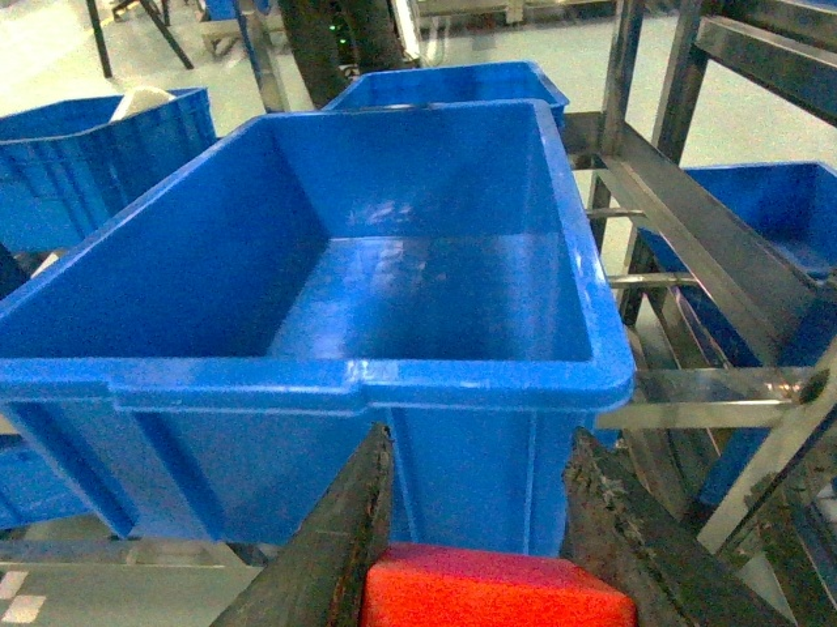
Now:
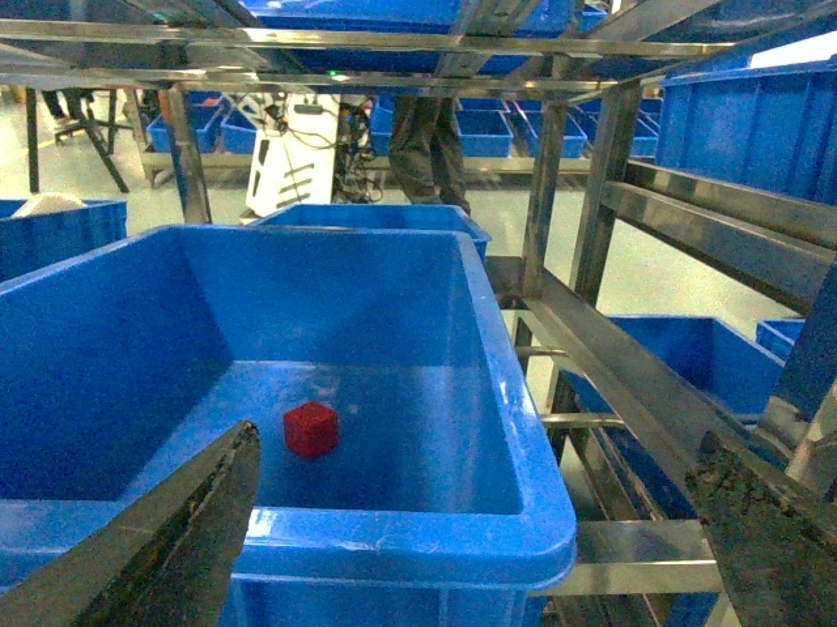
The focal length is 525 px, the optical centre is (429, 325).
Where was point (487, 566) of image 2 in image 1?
[565, 395]
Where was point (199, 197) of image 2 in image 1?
[273, 73]
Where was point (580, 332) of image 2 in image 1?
[660, 191]
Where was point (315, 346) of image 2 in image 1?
[403, 222]
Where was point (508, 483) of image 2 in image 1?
[581, 339]
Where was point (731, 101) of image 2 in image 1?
out of view
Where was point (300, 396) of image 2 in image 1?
[394, 268]
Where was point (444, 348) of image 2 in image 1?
[522, 219]
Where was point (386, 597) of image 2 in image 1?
[492, 418]
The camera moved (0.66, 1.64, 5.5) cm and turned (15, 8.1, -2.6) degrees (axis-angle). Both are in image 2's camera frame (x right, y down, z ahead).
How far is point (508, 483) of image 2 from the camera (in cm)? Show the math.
In image 1: (581, 339)
Lens distortion: small
With the camera's turn undone = (581, 339) rotated by (-15, -8.1, 2.6) degrees = (504, 484)
Parallax in x = 504 - 508 = -4 px, too small to triangulate
Estimated depth: about 20.3 cm
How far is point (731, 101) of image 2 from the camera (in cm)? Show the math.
In image 1: out of view, so can't triangulate
Estimated depth: about 80.9 cm
